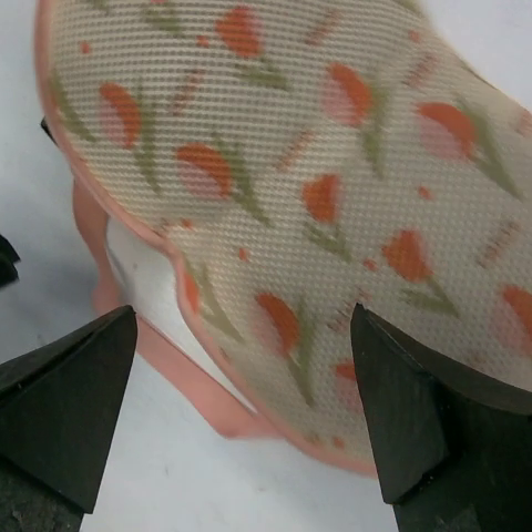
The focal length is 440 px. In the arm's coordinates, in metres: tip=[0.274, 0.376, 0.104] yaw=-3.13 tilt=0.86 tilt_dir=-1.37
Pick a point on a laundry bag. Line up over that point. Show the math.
Laundry bag: at (337, 165)
Spot straight below the gripper: (266, 303)
Offset right in the image ~ 0.031 m
Offset up in the image ~ 0.058 m
Image right, in the arm's axes = (cos(yaw), sin(yaw)) = (cos(-3.13), sin(-3.13)) = (-1.000, -0.012)
Image up, in the arm's axes = (-sin(yaw), cos(yaw)) = (0.012, -1.000)
Move = offset right * image right + offset up * image up = 0.031 * (-1.000, -0.012) + 0.058 * (0.012, -1.000) = (-0.030, -0.058) m
Goal = tip + move = (0.274, 0.376) + (-0.030, -0.058) = (0.244, 0.318) m
Length of the move = sqrt((-0.030)**2 + (-0.058)**2) = 0.065 m
Lined up already (within 0.02 m)? 0.065 >= 0.02, so no
